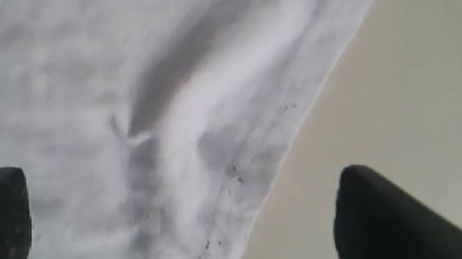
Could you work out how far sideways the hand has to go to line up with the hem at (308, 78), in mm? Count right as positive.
60

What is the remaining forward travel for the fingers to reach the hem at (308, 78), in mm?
114

